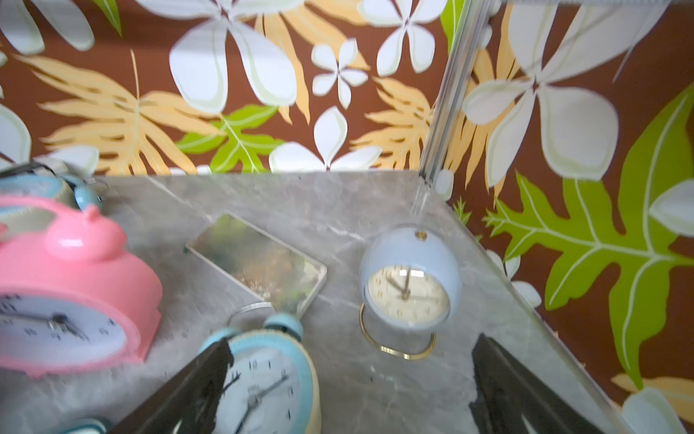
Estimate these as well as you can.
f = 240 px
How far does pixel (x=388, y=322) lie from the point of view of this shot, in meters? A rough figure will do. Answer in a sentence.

The camera sees pixel (x=388, y=322) at a depth of 0.22 meters.

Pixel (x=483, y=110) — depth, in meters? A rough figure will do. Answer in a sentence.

Relative to the camera, pixel (x=483, y=110) sits at a depth of 0.40 meters.

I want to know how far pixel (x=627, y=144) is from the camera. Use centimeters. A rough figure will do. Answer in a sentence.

Looking through the camera, pixel (x=627, y=144) is about 23 centimeters away.

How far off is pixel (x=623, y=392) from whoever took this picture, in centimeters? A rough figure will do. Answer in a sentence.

From the lens, pixel (x=623, y=392) is about 24 centimeters away.

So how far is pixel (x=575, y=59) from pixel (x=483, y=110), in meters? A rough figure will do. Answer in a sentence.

Pixel (x=483, y=110) lies at a distance from pixel (x=575, y=59) of about 0.14 meters.

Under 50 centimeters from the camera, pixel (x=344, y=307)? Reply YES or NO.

YES

